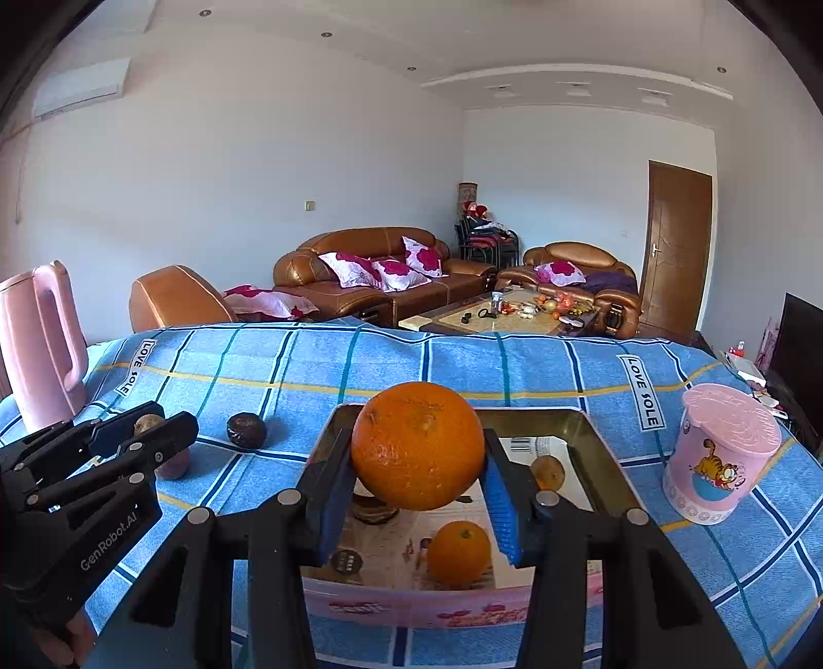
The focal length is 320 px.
Would a ruler show the large orange at (418, 451) as wider than 2cm? Return a boolean.
true
Which sits closer to the camera, the blue cloth at (255, 374) or the large orange at (418, 451), in this frame?
the large orange
